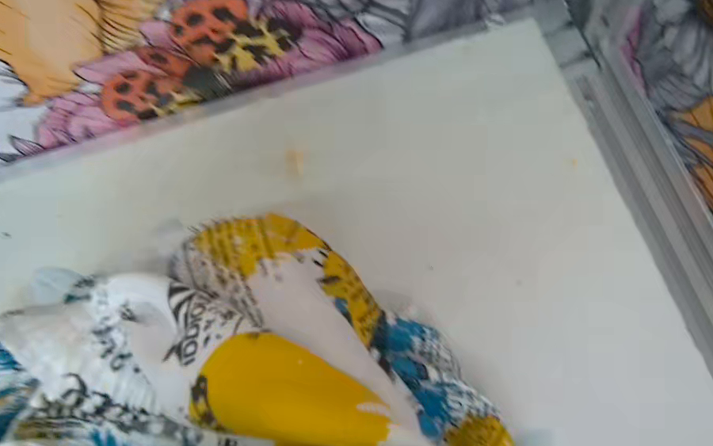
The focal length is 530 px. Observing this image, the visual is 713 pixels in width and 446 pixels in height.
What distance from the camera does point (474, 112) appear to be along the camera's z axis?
0.38 meters

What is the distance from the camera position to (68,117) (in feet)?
1.30

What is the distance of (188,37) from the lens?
1.196 ft

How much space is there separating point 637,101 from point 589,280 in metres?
0.18

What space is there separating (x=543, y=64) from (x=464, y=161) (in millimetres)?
95

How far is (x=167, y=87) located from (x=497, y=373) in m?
0.30

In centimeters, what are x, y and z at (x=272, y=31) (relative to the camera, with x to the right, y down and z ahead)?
(-5.8, -12.6, 38.3)

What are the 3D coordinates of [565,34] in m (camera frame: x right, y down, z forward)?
(0.164, -0.137, 0.415)

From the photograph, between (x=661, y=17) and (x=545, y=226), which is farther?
(x=661, y=17)

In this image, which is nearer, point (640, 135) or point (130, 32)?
point (130, 32)

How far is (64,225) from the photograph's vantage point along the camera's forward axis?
1.219 ft

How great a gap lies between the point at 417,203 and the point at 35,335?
22.7 centimetres

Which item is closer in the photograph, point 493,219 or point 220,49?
point 493,219

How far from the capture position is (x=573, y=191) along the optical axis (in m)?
0.35

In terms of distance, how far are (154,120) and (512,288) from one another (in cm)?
29.2

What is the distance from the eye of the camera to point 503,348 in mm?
316

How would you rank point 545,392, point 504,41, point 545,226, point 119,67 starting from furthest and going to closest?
point 504,41, point 119,67, point 545,226, point 545,392

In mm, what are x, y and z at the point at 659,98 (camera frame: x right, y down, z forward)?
(236, -90, 410)

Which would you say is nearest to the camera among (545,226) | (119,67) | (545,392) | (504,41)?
(545,392)

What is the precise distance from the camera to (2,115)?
376 mm

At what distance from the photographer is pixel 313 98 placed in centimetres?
39.2

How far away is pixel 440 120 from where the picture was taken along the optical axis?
37.7 centimetres

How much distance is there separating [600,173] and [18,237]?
1.303ft
